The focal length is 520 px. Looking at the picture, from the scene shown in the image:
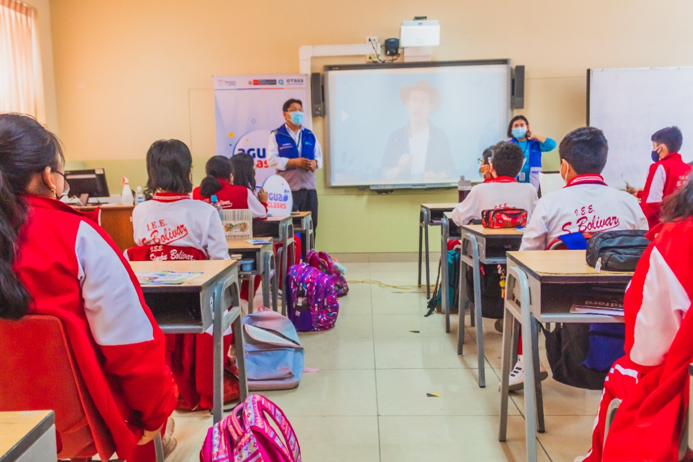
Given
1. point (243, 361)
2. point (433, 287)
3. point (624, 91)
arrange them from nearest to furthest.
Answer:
point (243, 361), point (433, 287), point (624, 91)

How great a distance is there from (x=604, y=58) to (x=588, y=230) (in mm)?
4294

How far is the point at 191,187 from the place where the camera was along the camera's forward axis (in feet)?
7.36

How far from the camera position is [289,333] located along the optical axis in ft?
8.27

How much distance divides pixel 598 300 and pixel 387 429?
3.08 feet

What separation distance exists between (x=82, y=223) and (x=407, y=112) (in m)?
4.92

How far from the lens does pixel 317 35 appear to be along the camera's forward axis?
5564mm

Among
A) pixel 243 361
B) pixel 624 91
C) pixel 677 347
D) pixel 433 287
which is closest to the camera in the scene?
pixel 677 347

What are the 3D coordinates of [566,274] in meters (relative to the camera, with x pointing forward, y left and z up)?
(1.42, -0.60, -0.12)

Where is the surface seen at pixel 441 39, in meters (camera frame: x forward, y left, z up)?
(5.58, -1.02, 2.07)

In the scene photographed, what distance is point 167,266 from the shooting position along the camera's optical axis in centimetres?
173

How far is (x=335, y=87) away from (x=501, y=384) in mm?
4298

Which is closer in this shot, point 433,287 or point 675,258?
point 675,258

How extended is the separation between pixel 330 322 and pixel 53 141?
2429 millimetres

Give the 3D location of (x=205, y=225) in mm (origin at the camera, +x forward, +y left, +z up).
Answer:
(2152, 590, 21)

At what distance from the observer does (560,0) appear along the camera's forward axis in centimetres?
548

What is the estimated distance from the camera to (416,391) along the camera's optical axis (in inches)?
92.7

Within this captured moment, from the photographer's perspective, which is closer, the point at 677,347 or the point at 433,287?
the point at 677,347

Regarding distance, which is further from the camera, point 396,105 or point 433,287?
point 396,105

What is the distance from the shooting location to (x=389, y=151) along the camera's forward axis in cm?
565

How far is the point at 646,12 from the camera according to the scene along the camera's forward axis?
5474mm

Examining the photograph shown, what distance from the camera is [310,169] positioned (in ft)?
16.4

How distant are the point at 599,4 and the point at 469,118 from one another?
177 centimetres
